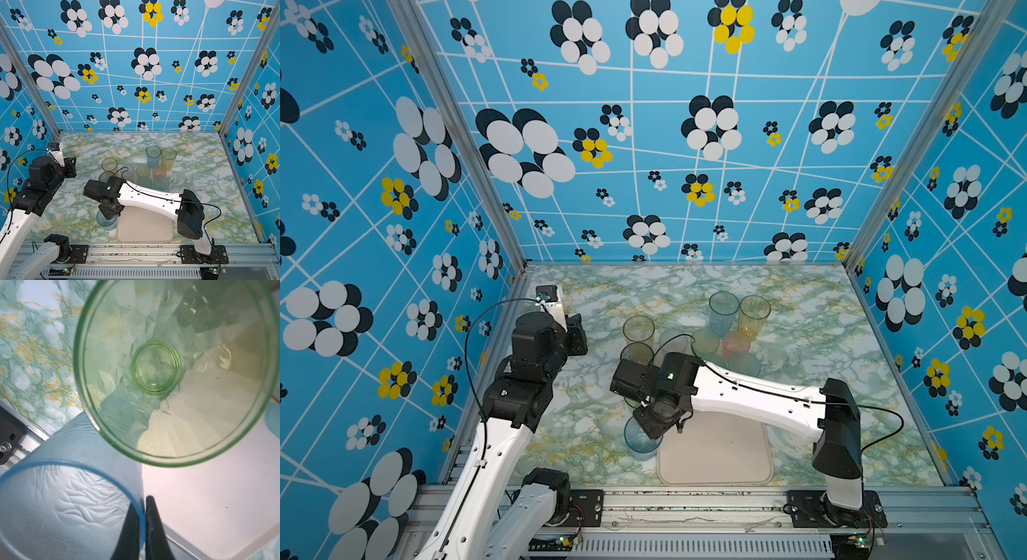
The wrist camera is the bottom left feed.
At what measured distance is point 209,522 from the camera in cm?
26.0

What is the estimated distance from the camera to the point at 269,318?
0.057 m

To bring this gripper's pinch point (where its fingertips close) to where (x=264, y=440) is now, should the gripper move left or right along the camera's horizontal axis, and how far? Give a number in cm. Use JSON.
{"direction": "right", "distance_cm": 17.2}

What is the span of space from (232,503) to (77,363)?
0.948 ft

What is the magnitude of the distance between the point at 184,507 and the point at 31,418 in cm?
26.0

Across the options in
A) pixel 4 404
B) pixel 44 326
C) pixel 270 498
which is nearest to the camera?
pixel 44 326

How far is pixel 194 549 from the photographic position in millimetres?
277

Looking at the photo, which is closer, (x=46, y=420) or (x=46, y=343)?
(x=46, y=343)

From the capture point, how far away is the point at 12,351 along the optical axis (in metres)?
0.195

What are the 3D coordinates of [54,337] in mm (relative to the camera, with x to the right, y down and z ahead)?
(-104, -95, 189)

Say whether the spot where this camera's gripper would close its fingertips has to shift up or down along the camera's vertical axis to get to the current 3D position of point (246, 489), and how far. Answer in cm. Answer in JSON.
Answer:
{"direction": "down", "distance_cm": 5.0}

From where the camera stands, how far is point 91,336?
0.063 m

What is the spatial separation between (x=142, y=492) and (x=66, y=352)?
18.3 centimetres

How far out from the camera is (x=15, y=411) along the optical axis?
21.8cm

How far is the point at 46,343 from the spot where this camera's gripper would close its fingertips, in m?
0.202

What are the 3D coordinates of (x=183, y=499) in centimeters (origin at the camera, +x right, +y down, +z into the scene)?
(6.7, 11.6, 24.9)

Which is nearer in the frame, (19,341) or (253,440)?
(19,341)

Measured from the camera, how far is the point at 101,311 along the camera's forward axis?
61 mm

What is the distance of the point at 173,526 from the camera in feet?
0.866

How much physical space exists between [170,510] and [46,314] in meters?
0.308

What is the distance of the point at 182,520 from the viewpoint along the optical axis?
0.260 meters

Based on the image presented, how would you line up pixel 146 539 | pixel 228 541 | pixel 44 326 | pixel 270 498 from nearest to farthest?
1. pixel 146 539
2. pixel 44 326
3. pixel 270 498
4. pixel 228 541

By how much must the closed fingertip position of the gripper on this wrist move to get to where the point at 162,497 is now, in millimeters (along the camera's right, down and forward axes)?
(36, 66, 153)

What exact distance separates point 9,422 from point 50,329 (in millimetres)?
130

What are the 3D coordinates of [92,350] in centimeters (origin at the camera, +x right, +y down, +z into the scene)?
(-2.0, -2.8, 6.6)

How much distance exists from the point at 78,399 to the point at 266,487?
11.71 inches

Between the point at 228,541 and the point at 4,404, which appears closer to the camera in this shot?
the point at 4,404
